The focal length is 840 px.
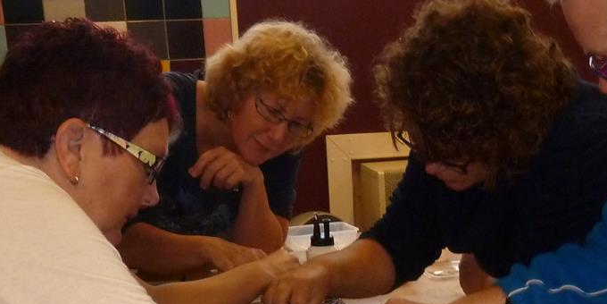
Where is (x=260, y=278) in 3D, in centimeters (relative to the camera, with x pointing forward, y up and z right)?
(168, -25, -9)

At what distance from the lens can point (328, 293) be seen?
1.73m

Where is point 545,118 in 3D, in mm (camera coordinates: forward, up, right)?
(1610, 66, 472)

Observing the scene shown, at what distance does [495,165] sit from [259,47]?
0.87 meters

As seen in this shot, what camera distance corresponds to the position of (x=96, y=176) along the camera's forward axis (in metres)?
1.13

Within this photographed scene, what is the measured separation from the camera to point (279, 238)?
2.37 meters

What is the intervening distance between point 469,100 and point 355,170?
195cm

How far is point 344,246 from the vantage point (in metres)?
2.10

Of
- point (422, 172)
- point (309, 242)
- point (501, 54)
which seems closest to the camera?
point (501, 54)

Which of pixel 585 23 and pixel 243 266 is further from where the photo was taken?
pixel 243 266

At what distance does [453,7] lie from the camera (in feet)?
5.38

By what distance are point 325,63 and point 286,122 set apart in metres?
0.20

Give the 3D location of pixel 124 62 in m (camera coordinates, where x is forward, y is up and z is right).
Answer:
(1.15, 0.12, -0.23)

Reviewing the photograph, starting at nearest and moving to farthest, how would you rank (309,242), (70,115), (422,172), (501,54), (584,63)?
(70,115)
(501,54)
(422,172)
(309,242)
(584,63)

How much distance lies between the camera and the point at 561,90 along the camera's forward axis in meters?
1.65

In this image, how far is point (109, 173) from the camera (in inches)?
44.6

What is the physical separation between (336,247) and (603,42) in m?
1.14

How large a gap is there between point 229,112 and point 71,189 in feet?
3.98

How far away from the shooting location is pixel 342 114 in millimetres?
2427

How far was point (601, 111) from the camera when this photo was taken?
1638 millimetres

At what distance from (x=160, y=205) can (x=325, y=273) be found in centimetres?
72

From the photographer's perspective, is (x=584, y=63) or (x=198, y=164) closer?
(x=198, y=164)
